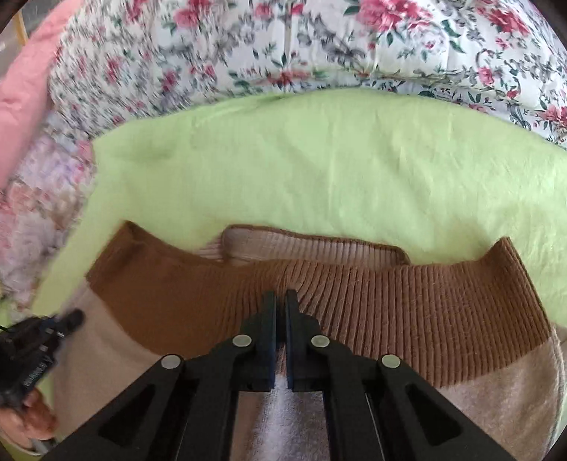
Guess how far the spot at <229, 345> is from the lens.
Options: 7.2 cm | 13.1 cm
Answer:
7.2 cm
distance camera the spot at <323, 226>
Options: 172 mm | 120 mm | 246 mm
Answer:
172 mm
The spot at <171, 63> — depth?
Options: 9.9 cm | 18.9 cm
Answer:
18.9 cm
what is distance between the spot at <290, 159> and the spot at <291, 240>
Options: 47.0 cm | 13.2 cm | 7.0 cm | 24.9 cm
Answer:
7.0 cm
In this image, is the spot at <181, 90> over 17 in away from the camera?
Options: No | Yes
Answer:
No
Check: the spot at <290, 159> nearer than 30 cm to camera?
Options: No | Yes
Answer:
Yes
